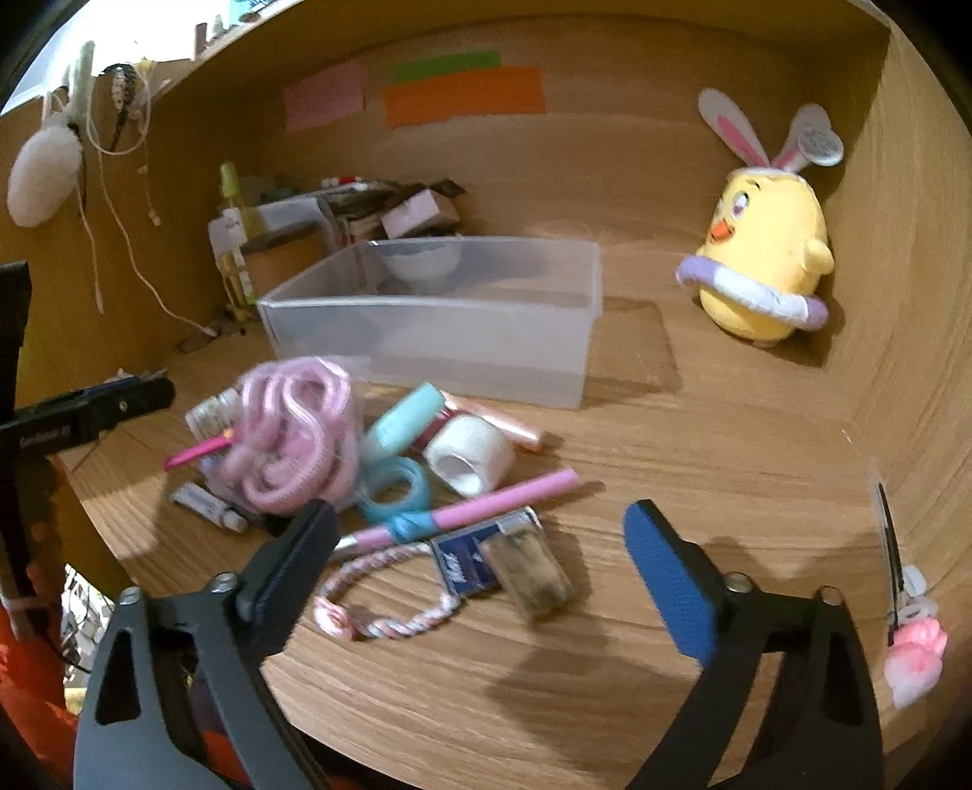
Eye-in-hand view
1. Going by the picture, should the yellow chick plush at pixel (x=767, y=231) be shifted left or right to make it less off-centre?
left
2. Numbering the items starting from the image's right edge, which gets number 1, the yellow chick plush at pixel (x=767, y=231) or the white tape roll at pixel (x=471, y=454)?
the yellow chick plush
